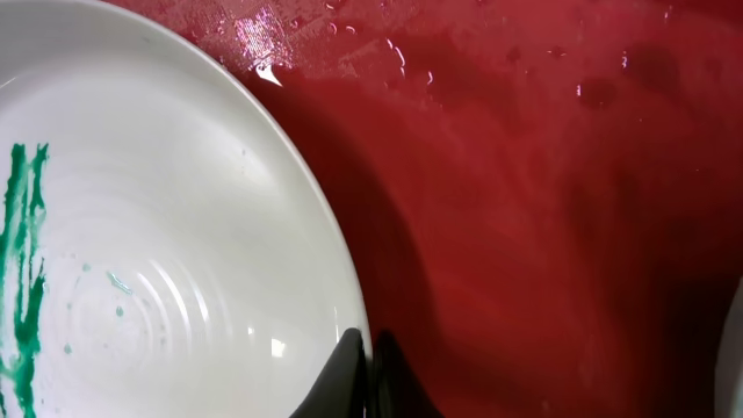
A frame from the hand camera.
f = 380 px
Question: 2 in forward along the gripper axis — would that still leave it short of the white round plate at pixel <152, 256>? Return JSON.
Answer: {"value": false}

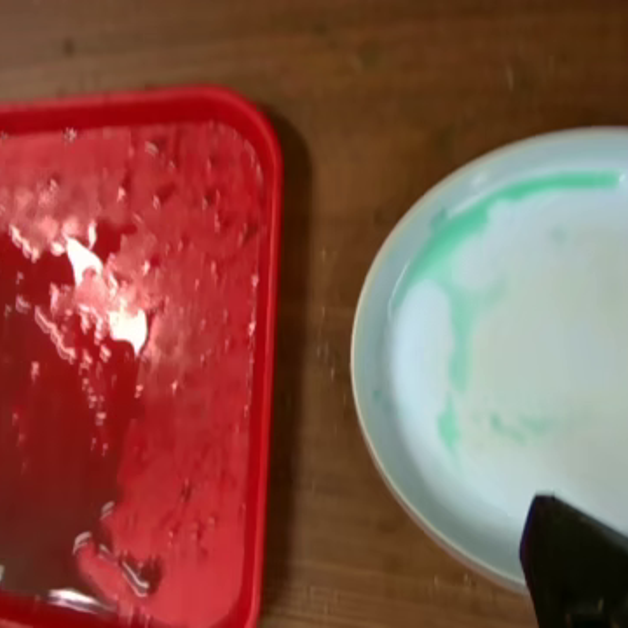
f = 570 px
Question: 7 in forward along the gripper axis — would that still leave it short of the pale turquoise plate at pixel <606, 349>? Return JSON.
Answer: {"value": false}

